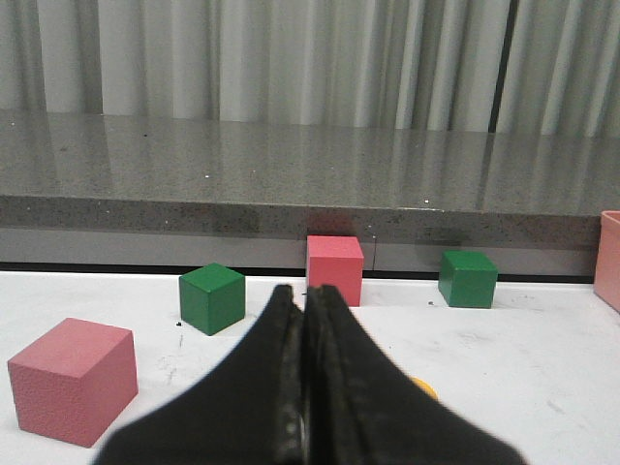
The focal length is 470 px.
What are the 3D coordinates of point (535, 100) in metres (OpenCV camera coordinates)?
(0.551, -0.272, 1.176)

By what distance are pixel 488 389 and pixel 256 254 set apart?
301mm

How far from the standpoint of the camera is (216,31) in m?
1.127

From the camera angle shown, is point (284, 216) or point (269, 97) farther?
point (269, 97)

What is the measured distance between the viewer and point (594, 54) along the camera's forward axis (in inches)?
45.02

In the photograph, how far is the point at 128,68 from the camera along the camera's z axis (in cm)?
111.8

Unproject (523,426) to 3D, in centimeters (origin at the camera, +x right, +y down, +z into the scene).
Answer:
(16.5, 16.7, 37.1)

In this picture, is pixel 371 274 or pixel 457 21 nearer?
pixel 371 274

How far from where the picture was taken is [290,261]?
0.595m

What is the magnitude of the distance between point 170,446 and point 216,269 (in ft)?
1.465

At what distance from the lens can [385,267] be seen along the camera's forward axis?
60.3 cm

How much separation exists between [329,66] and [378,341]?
32.62 inches

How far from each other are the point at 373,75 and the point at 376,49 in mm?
56

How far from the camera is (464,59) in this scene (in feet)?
3.780

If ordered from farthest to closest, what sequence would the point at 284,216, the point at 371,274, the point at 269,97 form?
the point at 269,97 → the point at 371,274 → the point at 284,216

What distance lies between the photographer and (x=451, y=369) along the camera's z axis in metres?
0.435

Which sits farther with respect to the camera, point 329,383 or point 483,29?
point 483,29

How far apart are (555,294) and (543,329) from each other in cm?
9.4

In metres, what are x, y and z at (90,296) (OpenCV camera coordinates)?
(-0.242, 0.095, 0.526)

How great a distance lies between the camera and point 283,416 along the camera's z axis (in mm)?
64

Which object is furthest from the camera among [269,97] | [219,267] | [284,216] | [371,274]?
[269,97]

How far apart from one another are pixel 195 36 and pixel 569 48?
0.869m

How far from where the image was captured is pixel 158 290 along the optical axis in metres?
0.547
